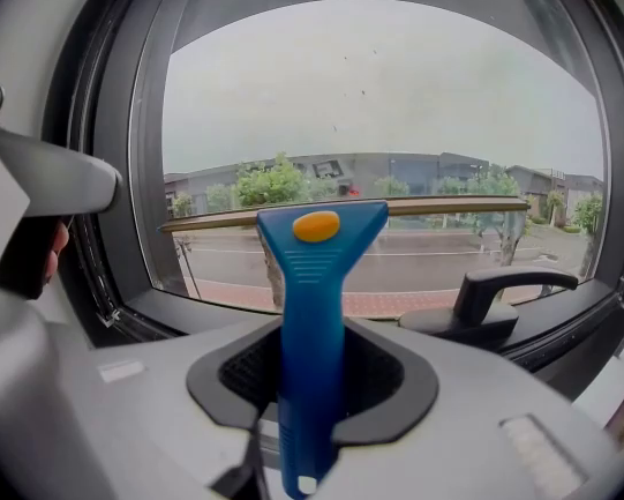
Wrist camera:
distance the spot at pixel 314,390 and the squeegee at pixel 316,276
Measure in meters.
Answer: about 0.054 m
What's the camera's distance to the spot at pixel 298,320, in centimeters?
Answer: about 8.2 cm
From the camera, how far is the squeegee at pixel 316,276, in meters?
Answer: about 0.087 m
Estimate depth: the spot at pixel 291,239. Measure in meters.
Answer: about 0.098 m
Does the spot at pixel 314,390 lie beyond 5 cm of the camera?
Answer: yes
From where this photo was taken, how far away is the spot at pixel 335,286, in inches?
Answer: about 3.4 in
